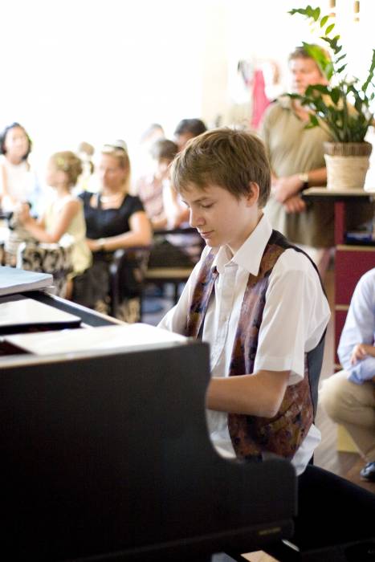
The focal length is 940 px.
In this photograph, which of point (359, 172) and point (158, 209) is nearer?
point (359, 172)

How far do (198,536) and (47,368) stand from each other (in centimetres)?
35

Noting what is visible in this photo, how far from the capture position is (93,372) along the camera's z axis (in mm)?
1293

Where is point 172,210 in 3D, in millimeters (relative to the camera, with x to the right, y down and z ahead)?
(-102, -471, 6281)

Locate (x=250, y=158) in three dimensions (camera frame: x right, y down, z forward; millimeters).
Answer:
(128, -250, 1910)

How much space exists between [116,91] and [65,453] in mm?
7641

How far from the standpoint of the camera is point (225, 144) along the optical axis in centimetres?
190

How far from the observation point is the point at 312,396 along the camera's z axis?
1.98 m

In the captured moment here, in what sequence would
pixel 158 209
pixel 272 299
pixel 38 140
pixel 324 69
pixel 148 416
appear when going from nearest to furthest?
pixel 148 416 → pixel 272 299 → pixel 324 69 → pixel 158 209 → pixel 38 140

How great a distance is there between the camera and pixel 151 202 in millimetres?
6801

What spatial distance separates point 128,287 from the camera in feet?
17.2

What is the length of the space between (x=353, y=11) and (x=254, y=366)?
4803 millimetres

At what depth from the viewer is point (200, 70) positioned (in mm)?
9125

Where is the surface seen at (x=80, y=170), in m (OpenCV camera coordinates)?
(-0.62, -0.64, 5.41)

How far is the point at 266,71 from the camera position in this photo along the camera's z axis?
8516 millimetres

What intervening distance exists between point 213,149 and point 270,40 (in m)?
7.17

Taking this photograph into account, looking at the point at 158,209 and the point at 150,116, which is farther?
the point at 150,116

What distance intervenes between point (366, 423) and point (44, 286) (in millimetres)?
1828

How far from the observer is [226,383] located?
5.73 ft

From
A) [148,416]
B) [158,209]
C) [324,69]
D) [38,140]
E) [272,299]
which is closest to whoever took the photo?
[148,416]

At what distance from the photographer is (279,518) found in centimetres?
145

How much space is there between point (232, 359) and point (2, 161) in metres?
5.16

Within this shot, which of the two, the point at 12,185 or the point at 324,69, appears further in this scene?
the point at 12,185
